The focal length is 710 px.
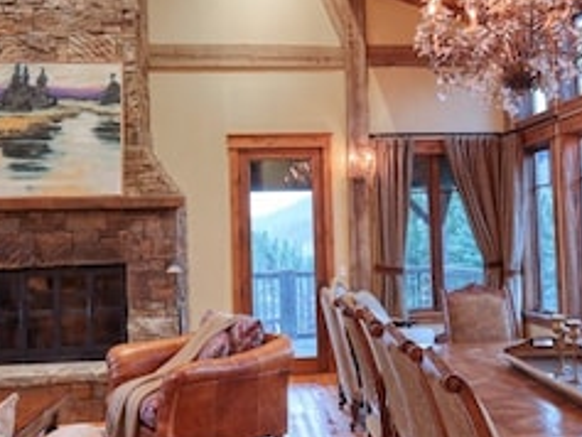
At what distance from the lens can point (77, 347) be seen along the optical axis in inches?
244

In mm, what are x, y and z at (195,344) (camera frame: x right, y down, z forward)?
(-622, 829, 4708)

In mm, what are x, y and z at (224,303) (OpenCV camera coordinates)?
(-645, 834, 7063)

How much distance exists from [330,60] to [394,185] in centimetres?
143

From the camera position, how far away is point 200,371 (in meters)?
4.24

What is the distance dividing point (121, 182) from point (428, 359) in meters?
4.54

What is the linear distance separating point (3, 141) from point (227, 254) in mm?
2300

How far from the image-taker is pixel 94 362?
610cm

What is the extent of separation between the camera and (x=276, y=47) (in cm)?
715

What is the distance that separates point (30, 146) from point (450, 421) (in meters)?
4.98

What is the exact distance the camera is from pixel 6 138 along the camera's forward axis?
6007 millimetres

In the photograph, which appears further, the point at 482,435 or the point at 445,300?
the point at 445,300

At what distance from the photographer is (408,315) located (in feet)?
23.2

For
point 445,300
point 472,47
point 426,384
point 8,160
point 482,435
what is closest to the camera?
point 482,435

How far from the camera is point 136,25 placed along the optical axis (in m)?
6.16

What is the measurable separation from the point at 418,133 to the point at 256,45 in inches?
74.0

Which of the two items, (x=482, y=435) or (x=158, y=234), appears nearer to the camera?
(x=482, y=435)

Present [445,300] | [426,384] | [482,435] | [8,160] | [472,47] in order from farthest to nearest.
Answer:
[8,160]
[445,300]
[472,47]
[426,384]
[482,435]

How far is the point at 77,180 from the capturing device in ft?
19.8

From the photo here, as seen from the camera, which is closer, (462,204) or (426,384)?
(426,384)

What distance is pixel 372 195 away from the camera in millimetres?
7139

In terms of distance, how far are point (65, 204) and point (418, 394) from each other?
443cm

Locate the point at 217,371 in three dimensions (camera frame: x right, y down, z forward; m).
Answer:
(-0.43, 0.92, 4.28)
